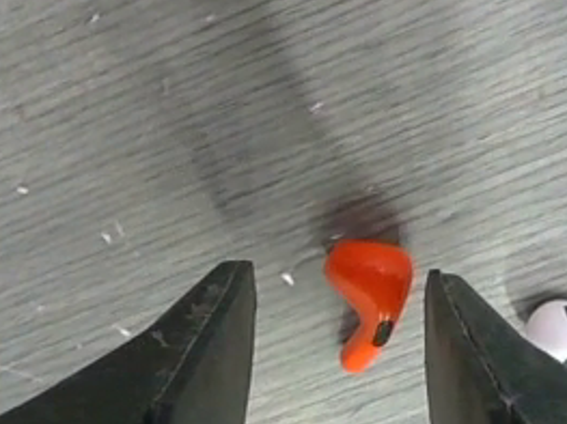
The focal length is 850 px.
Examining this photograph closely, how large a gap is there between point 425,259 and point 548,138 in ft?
0.108

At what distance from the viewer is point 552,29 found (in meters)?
0.137

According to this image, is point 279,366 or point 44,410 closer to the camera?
point 44,410

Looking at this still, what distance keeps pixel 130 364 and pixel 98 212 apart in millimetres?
61

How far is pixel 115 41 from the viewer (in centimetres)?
13.8

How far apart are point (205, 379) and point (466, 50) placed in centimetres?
7.3

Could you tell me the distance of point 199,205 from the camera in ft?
0.507

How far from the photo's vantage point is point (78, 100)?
0.469ft

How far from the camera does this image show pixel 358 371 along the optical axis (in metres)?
0.177

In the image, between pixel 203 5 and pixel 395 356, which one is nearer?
pixel 203 5

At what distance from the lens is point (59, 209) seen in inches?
6.09

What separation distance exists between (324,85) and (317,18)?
1.2cm

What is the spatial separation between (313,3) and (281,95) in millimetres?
17

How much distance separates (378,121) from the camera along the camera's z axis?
5.74 inches

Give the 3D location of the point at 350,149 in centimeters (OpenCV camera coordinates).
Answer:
(1.2, -1.1, 14.9)

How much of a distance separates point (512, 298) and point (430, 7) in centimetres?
6.4

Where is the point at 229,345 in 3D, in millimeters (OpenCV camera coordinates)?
(-7, 18, 117)

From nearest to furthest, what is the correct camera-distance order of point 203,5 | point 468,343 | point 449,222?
point 468,343, point 203,5, point 449,222

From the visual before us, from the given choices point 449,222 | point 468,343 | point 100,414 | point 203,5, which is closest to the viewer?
point 100,414

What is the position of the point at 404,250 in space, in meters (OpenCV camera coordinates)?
(0.023, 0.007, 0.160)

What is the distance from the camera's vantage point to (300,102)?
0.144 metres

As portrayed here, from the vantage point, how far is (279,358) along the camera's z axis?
0.175 metres

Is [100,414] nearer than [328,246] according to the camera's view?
Yes
